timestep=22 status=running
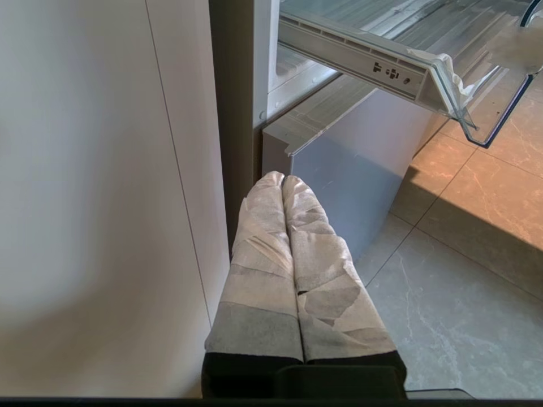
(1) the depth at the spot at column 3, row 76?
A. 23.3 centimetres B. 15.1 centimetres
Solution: A
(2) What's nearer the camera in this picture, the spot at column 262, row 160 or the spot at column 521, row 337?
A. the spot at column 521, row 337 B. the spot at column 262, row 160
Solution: B
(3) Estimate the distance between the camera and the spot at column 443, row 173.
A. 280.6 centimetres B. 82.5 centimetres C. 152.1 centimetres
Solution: C
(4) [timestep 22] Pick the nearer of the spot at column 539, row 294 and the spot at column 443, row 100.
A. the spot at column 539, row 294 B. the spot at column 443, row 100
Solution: B
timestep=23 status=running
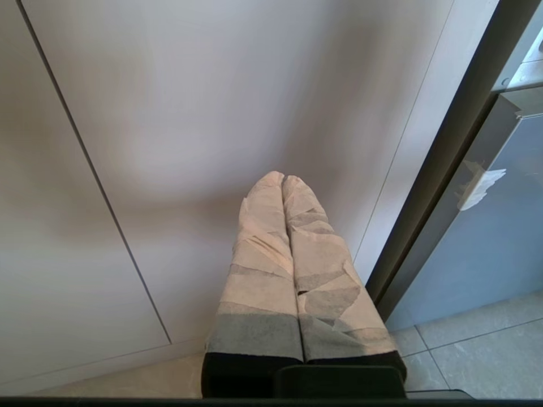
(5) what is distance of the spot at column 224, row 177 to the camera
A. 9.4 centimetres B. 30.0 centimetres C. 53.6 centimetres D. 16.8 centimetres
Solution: C
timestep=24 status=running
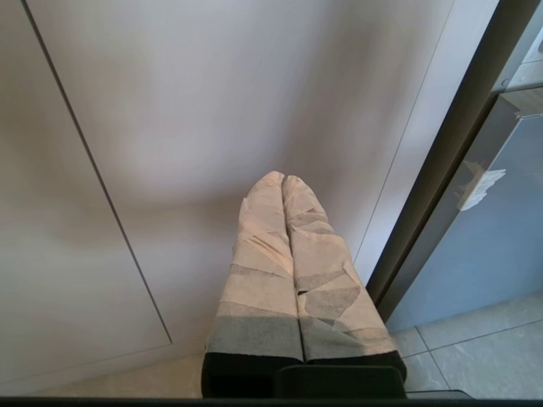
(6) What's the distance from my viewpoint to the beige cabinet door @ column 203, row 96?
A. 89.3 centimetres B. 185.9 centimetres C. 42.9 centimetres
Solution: C
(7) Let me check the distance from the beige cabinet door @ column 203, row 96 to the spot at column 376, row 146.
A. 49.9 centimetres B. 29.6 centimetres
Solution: B
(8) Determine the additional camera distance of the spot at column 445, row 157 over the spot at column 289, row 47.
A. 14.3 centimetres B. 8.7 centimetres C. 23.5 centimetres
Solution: C
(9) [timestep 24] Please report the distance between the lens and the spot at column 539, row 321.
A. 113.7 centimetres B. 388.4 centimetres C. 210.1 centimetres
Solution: A
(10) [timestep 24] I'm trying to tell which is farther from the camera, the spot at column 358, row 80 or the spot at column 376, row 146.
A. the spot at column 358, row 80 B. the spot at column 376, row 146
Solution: B
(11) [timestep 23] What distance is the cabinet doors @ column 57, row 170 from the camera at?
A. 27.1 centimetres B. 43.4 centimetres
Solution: B
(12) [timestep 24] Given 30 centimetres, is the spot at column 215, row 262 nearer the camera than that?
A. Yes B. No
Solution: B
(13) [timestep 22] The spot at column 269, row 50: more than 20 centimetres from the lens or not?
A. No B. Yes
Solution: B
